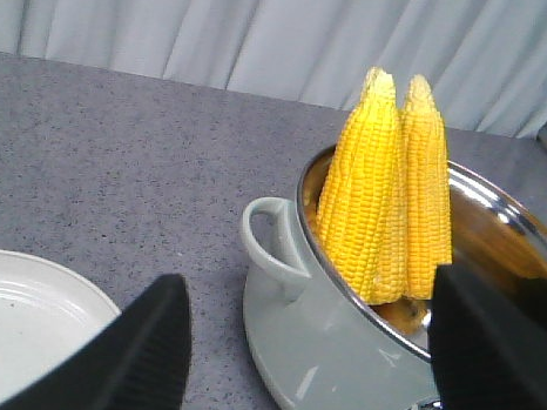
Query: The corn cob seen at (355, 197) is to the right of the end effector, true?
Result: yes
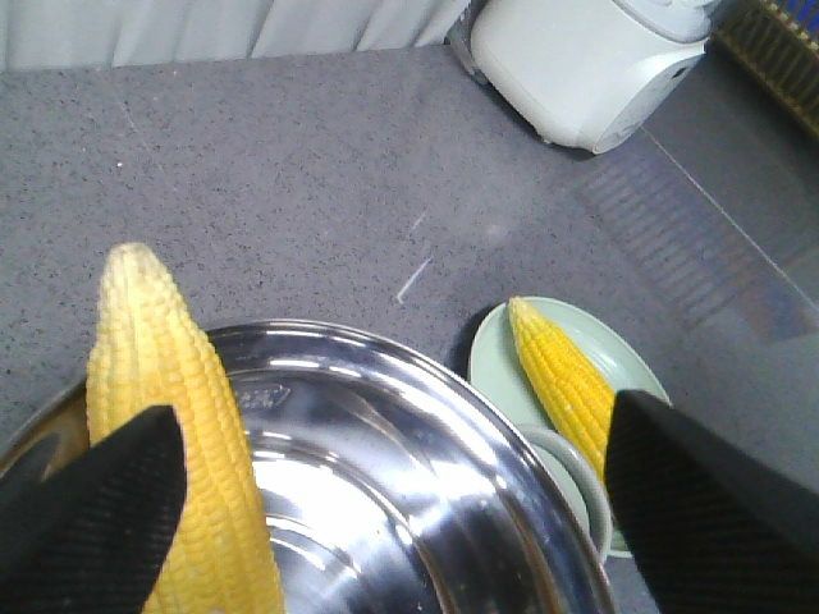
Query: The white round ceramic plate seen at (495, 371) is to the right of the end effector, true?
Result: yes
